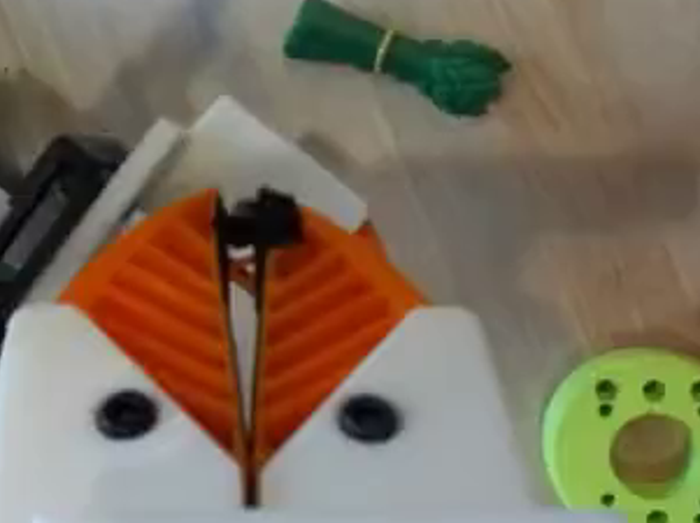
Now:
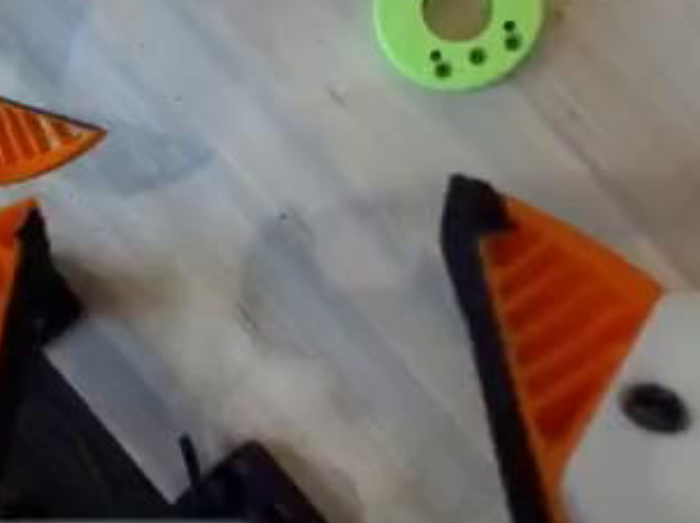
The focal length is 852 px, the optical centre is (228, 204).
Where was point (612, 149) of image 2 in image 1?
out of view
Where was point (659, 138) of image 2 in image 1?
out of view
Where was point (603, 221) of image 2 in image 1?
out of view
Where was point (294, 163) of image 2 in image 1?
out of view
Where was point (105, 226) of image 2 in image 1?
hidden
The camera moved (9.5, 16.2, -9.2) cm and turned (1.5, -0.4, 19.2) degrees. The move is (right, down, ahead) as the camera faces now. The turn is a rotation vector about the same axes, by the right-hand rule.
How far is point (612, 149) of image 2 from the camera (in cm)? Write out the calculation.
In image 1: out of view, so can't triangulate
Depth ≈ 47.3 cm
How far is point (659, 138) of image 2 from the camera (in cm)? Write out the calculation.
In image 1: out of view, so can't triangulate
Depth ≈ 46.9 cm
